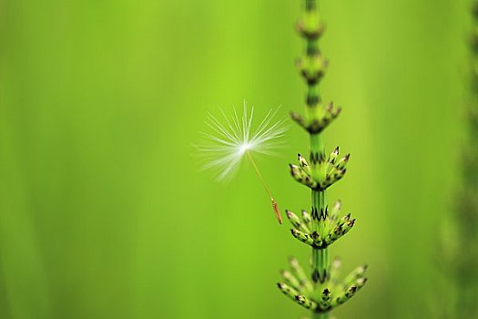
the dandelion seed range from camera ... 0.125 m
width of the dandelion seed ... 0.010 m
